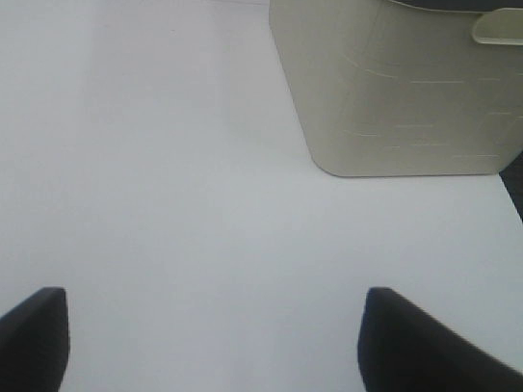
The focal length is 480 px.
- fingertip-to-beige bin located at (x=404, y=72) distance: 33cm.
